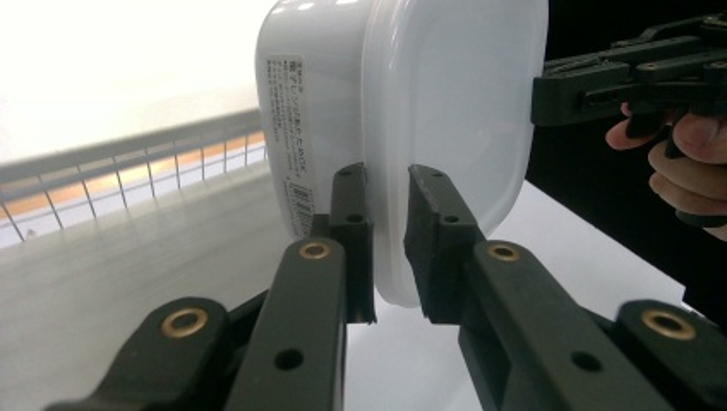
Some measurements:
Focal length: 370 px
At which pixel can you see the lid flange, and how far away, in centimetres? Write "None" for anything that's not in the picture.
(x=390, y=249), 12.7 cm
